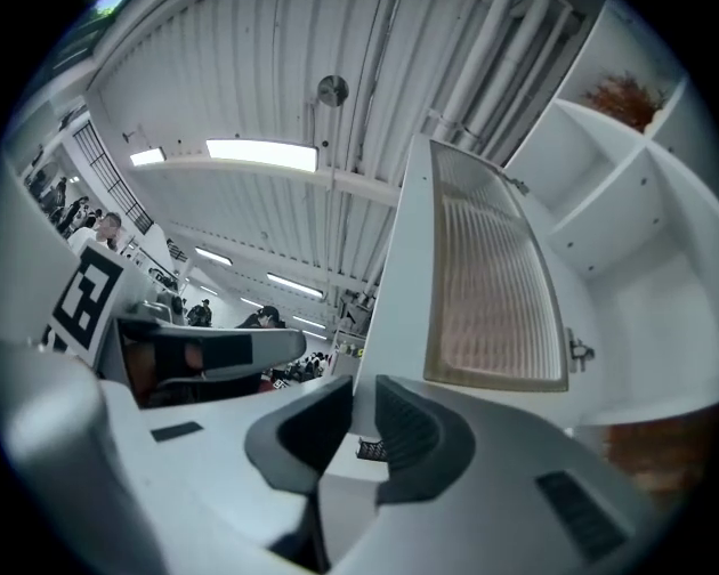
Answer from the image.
viewer distance to the spot at (229, 313): 4.9 m.
further back: the spot at (287, 225) or the spot at (287, 254): The spot at (287, 254).
closest to lens, the spot at (356, 181) or the spot at (438, 361): The spot at (438, 361).
the spot at (357, 203) vs the spot at (469, 377) nearer: The spot at (469, 377).
distance from the spot at (469, 377) to the spot at (287, 254): 3.4 m.
the spot at (356, 181) / the spot at (287, 225) distance: 1.4 m.
